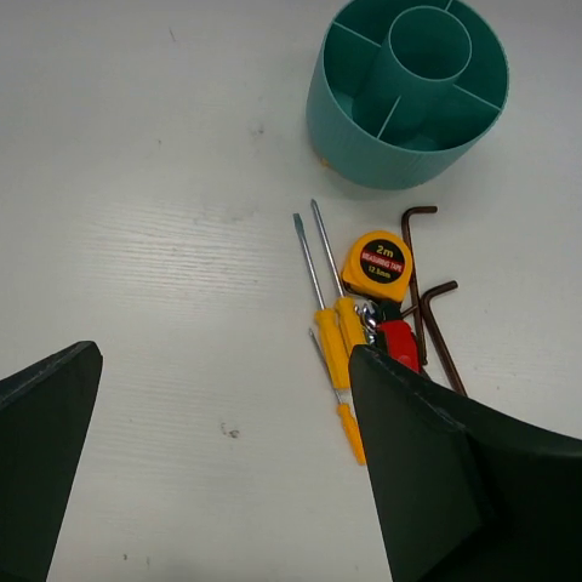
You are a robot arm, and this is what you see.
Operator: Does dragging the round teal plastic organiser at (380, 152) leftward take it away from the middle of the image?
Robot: no
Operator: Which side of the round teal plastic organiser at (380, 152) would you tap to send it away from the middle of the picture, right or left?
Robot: left
